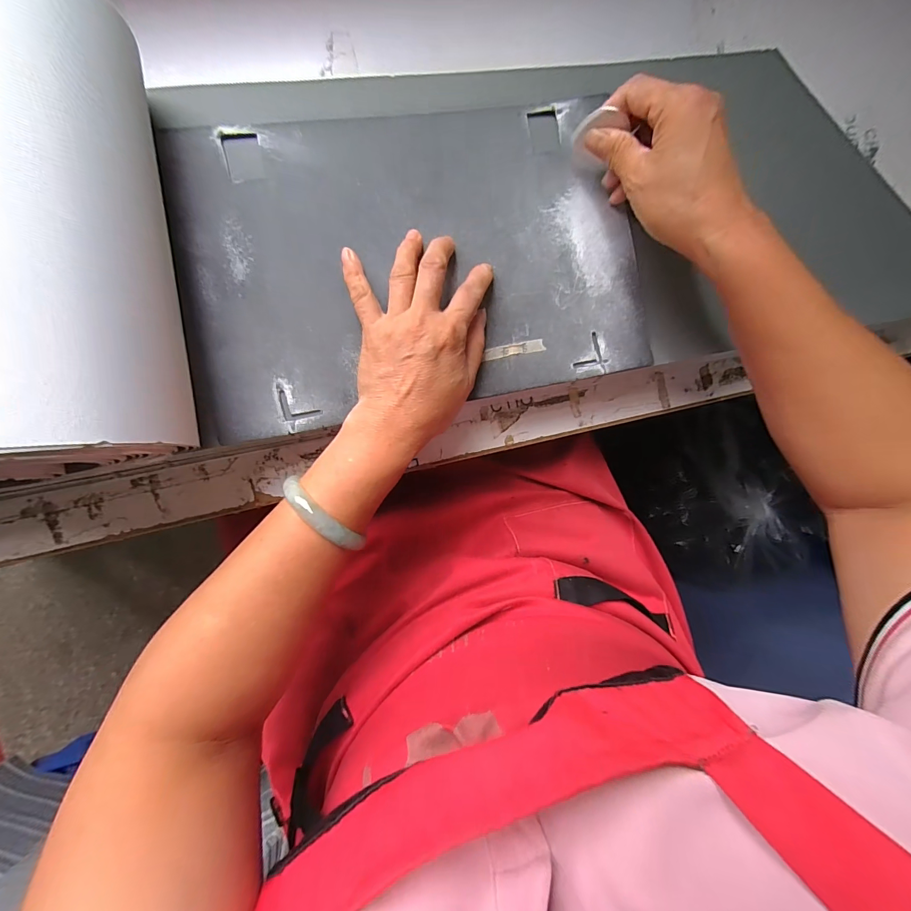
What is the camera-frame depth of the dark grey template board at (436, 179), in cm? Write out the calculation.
Edges: (180, 293), (631, 225)
Physical size parallel to the image plane ≈ 35.8 cm
Size in pixels = √((631 - 180)² + (293 - 225)²) = 456 px
Focal length ≈ 390 px
Depth = focal length × physical size / size in pixels = 390 × 35.8 / 456 = 30.6 cm
